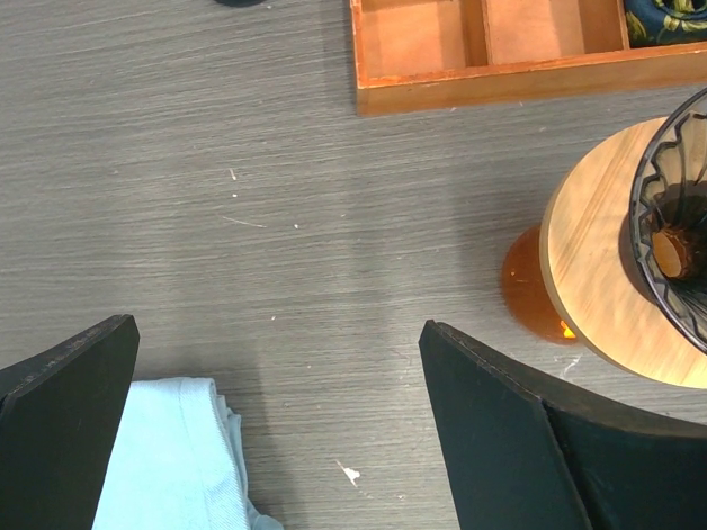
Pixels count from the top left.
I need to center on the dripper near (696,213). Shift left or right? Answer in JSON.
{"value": "right"}
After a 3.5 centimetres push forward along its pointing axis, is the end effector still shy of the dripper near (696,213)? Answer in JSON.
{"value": true}
